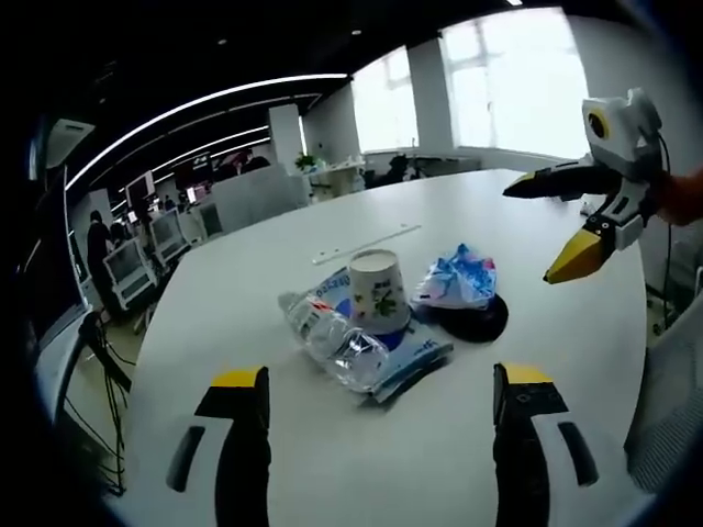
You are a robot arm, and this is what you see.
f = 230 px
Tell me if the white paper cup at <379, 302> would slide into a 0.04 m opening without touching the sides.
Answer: No.
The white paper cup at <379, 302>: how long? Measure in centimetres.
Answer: Approximately 9.6 cm.
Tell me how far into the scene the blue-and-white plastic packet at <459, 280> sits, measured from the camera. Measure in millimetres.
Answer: Approximately 249 mm.
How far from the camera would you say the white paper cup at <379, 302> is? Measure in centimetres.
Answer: Approximately 24.4 cm.
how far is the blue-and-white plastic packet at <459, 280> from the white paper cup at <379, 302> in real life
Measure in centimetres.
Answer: Approximately 9.3 cm.
